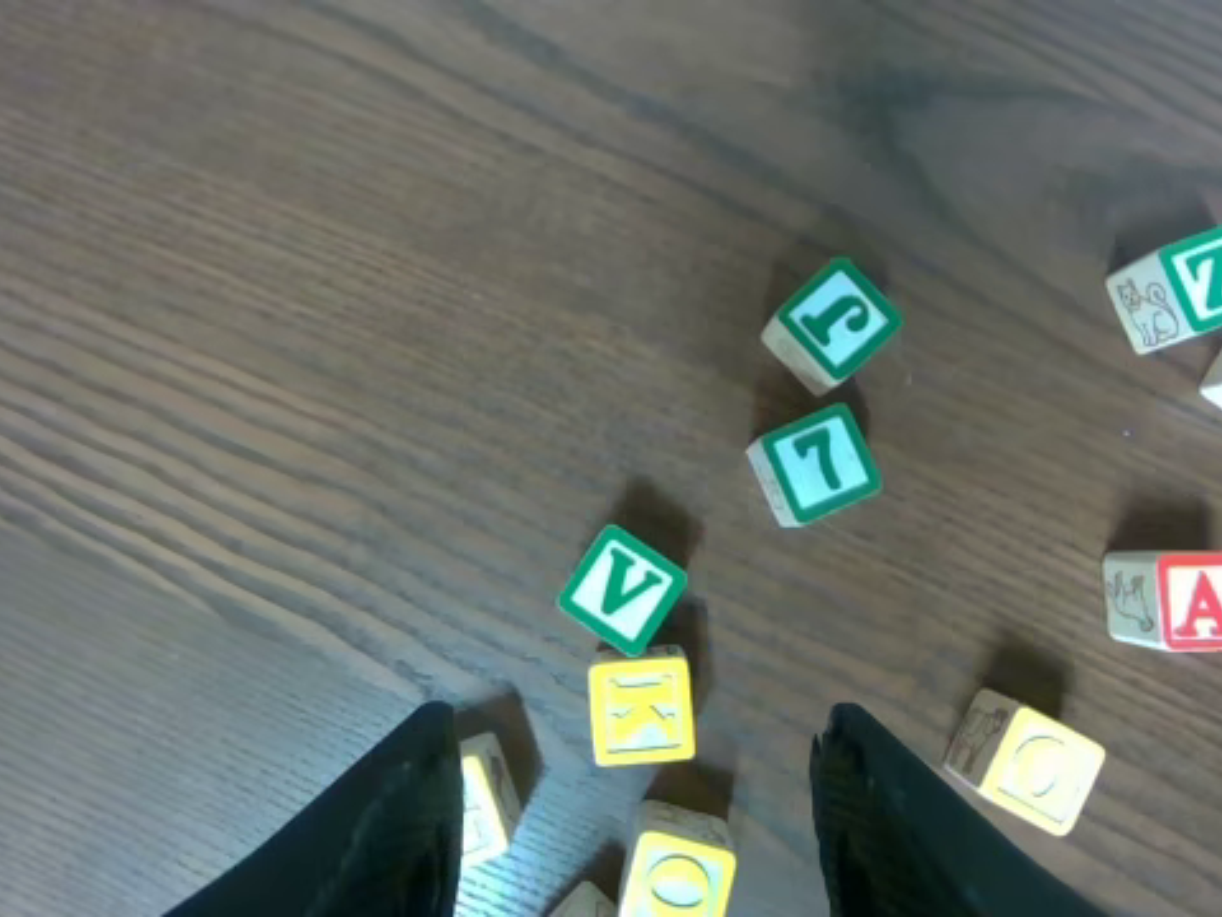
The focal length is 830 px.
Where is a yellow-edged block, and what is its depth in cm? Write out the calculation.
Position in the image: (640, 691)
Endpoints: (637, 657), (646, 763)
Span in the image = √((646 − 637)² + (763 − 657)²) = 106 px
Real span ≈ 3.2 cm
Distance = focal length × real span ÷ span in the image = 830 × 3.2 ÷ 106 = 25.1 cm
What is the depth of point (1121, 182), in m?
0.295
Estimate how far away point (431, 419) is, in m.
0.287
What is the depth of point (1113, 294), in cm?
28.9
